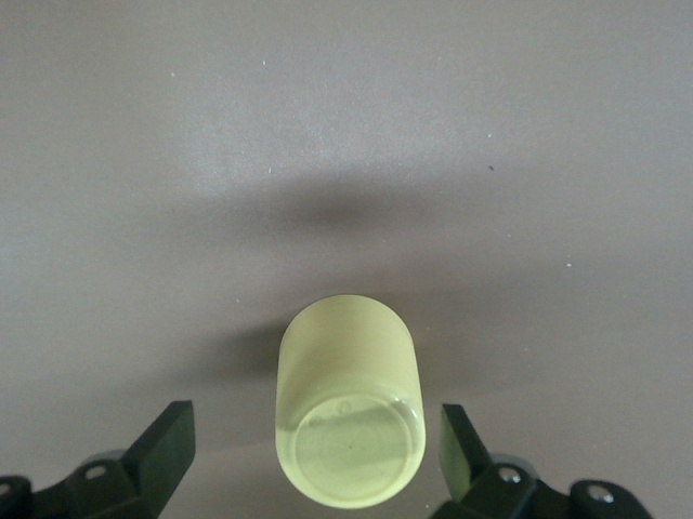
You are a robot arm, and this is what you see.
<question>Compare the spot at column 208, row 250 with the spot at column 298, row 434: which one is closer to the camera? Reply in plain English.</question>
<answer>The spot at column 298, row 434 is closer.</answer>
<question>Could you estimate how far the spot at column 219, row 108 is from the camera? Reply in plain English.</question>
<answer>Roughly 0.210 meters.</answer>
<question>Which is closer: the spot at column 614, row 480, the spot at column 140, row 150? Reply in plain English.</question>
<answer>Pretty sure it's the spot at column 140, row 150.</answer>
<question>Camera-to-spot at column 612, row 66 range? Reply in plain English.</question>
<answer>The spot at column 612, row 66 sits about 0.210 meters away.</answer>
<question>How far away from the viewer does the spot at column 146, row 333 sit? Reply in plain English.</question>
<answer>Estimated at 0.229 meters.</answer>
